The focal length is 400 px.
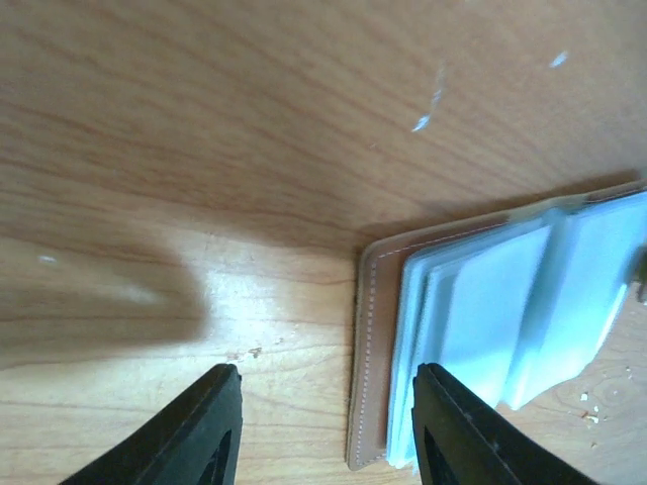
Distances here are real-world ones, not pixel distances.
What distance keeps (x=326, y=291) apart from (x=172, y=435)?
6.3 centimetres

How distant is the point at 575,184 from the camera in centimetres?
15.3

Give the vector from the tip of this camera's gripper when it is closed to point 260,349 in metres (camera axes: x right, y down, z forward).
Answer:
(-0.019, -0.004, 0.020)

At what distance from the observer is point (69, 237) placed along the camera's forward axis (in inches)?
3.17

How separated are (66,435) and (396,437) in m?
0.108

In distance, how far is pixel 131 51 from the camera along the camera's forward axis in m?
0.073

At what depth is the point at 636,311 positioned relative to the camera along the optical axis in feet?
0.774

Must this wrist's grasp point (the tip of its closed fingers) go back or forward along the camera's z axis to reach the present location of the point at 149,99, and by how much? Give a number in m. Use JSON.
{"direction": "back", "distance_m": 0.018}

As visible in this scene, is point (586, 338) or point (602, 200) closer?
point (602, 200)

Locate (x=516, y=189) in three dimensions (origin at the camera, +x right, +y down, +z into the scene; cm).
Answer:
(6.9, -1.9, 13.8)

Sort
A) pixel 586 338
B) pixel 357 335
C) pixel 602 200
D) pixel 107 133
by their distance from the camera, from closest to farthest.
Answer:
1. pixel 107 133
2. pixel 357 335
3. pixel 602 200
4. pixel 586 338

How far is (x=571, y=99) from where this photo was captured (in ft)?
0.434

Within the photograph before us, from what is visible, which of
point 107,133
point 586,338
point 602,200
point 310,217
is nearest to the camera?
point 107,133

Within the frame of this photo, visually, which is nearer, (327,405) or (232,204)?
(232,204)

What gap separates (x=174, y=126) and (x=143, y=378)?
0.064 meters

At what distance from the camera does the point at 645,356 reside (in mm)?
276

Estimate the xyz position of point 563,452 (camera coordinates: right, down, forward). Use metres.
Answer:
(0.176, 0.150, 0.282)

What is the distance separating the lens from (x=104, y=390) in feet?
0.321

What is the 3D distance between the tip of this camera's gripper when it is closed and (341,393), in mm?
49

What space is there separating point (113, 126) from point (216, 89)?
0.022m

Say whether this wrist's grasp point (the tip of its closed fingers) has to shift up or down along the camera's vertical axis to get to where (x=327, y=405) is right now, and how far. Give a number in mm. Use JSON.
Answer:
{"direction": "down", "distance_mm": 22}

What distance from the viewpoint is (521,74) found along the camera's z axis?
118mm

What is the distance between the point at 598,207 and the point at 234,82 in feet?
0.462

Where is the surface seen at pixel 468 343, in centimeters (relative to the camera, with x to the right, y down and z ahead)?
(5.1, 3.4, 13.6)

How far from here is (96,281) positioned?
87mm

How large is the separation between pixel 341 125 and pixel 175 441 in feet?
0.248

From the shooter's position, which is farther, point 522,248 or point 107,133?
point 522,248
